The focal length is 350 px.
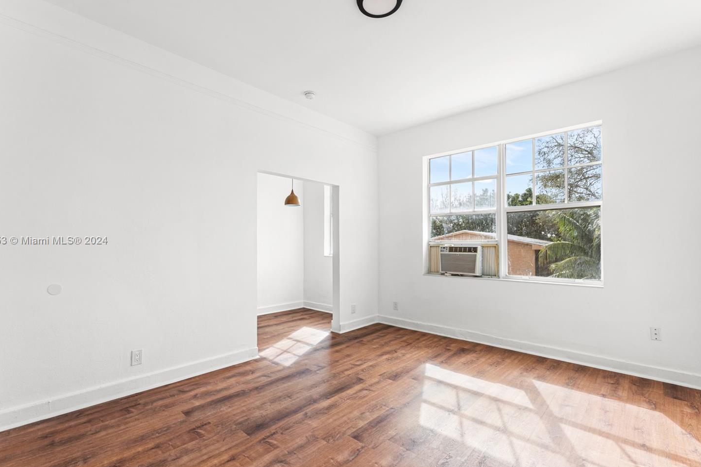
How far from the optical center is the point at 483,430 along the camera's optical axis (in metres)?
2.30

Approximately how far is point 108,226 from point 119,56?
1364mm

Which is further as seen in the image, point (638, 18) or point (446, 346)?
point (446, 346)

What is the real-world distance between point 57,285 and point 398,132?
4.35 metres

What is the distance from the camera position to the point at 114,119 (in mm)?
2766

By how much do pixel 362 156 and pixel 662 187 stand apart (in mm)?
3370

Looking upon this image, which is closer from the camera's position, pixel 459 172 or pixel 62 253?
pixel 62 253

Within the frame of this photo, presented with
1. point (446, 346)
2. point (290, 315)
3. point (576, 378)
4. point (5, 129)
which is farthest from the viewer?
point (290, 315)

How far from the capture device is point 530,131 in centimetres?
396

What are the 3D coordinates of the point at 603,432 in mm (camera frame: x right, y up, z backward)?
(1636, -1294, -2273)

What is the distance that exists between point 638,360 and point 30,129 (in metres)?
5.27

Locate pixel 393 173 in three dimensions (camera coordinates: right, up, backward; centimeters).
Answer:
(63, 89, -524)

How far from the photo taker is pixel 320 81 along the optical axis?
11.9 ft

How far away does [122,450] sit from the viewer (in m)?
2.01

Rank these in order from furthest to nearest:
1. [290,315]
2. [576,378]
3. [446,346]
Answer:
1. [290,315]
2. [446,346]
3. [576,378]

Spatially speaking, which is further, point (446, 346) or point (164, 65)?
point (446, 346)

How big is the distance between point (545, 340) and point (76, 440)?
416cm

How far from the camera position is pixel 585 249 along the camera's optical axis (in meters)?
3.67

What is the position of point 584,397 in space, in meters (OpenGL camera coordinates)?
(1.84, -1.30, -2.77)

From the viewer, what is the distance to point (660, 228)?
10.4 feet

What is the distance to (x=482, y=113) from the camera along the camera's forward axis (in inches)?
171

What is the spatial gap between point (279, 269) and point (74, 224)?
386 centimetres

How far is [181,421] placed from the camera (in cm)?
236
